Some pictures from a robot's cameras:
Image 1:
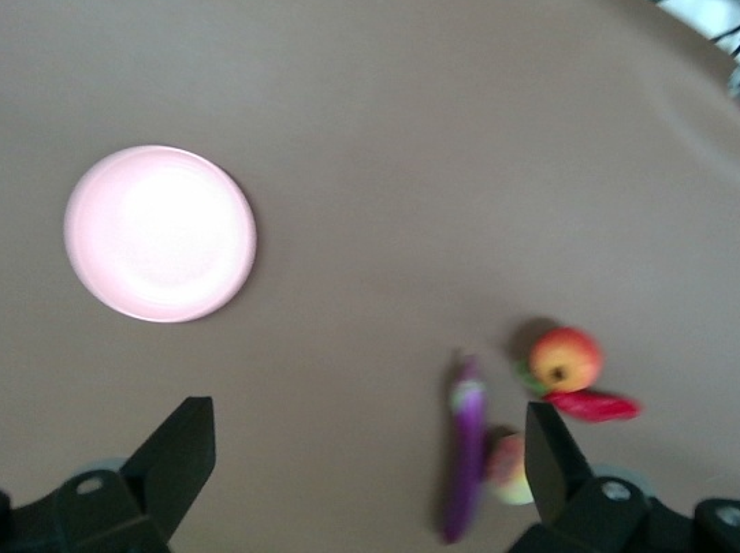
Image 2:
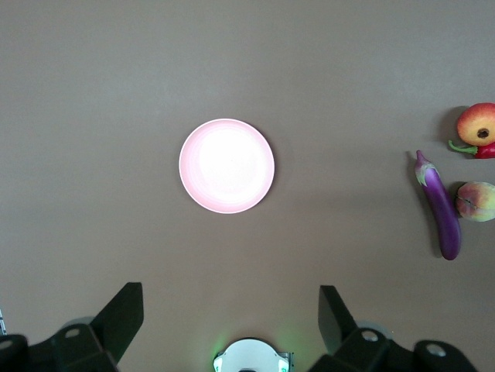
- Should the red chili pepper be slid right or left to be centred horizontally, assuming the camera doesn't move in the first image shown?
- Left.
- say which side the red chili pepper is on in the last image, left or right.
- Right.
